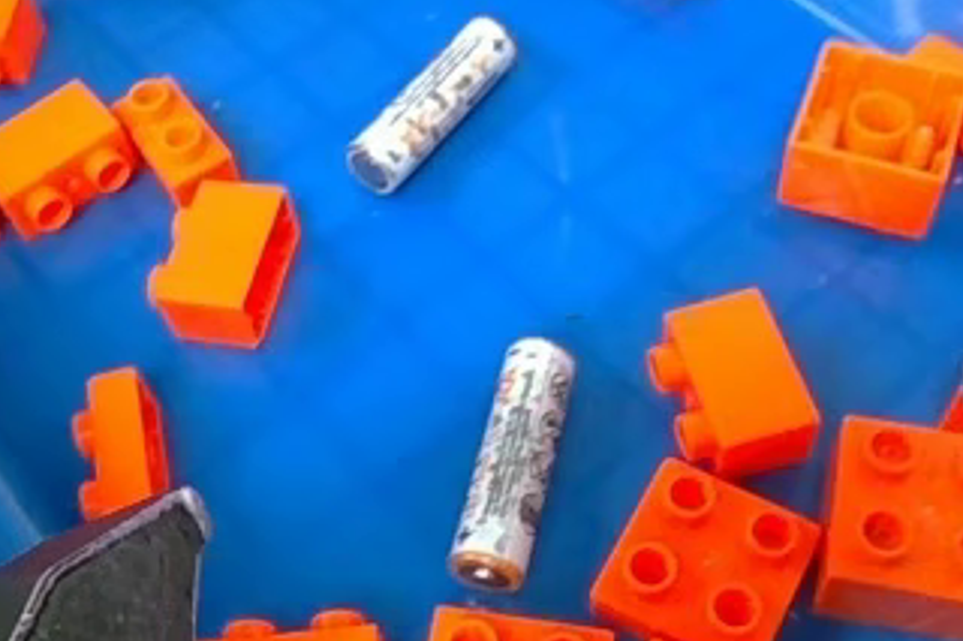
Confirm or deny: the battery at <513, 461> is wider than 3 centimetres. Write 1 for yes and 0 for no.
0
i need the depth for the battery at <513, 461>
I'd say 21 centimetres.
